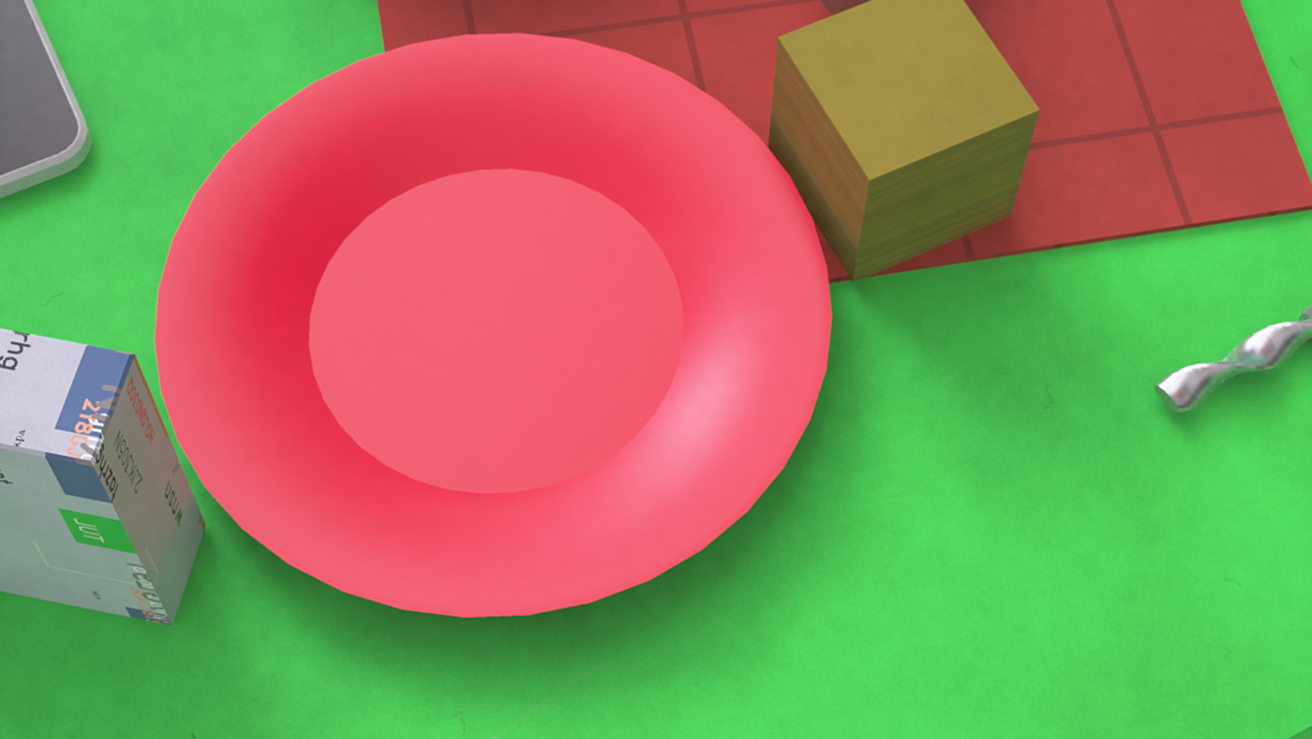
Question: Give an estimate of the distance between the spot at pixel [107, 600] and the block located at [899, 128].
Answer: About 22.1 cm

Question: Can you tell how far the block located at [899, 128] is from the camera?
Answer: About 53.0 cm

Question: depth from camera for the spot at pixel [167, 313]
Answer: About 54.2 cm

Question: From the camera, how far is the spot at pixel [484, 461]?
Answer: About 53.4 cm

Question: Guess how far the spot at pixel [561, 69] is from the lens.
Answer: About 58.0 cm

Question: What depth does the camera see the spot at pixel [1196, 297] at?
Answer: About 56.6 cm

Question: which is nearer, the spot at pixel [107, 600] or the spot at pixel [1180, 66]
Answer: The spot at pixel [107, 600]

